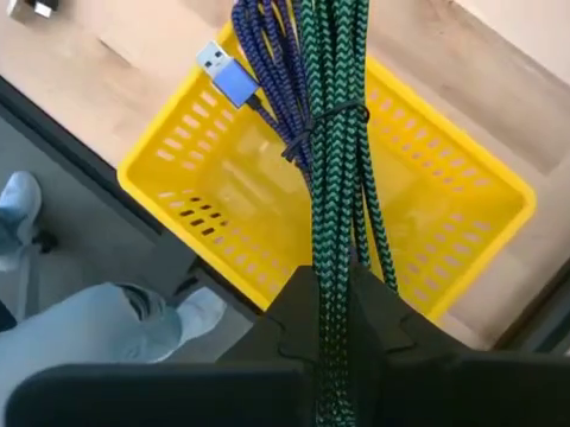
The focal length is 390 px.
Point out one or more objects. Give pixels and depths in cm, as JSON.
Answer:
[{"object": "yellow basket", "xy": [445, 267], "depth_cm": 17.9}]

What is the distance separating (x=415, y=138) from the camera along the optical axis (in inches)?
7.33

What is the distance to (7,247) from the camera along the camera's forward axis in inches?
39.28

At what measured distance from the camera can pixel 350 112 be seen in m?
0.100

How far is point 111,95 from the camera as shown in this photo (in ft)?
0.784

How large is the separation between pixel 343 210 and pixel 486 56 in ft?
0.572

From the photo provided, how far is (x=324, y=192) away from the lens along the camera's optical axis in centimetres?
10.0

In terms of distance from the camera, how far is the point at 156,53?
235 millimetres

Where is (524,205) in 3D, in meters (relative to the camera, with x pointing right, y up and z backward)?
(0.100, 0.003, -0.159)

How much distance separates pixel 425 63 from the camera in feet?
0.712

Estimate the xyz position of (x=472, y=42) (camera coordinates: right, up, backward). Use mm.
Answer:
(105, 96, -214)

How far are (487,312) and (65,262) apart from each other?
1145 millimetres

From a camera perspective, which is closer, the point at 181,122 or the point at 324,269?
the point at 324,269

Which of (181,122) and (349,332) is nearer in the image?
(349,332)

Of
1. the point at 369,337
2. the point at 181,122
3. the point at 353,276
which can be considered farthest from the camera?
the point at 181,122

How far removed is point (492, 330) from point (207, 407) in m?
0.230

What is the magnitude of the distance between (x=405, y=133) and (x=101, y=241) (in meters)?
1.063

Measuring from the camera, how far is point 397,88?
16.4 cm
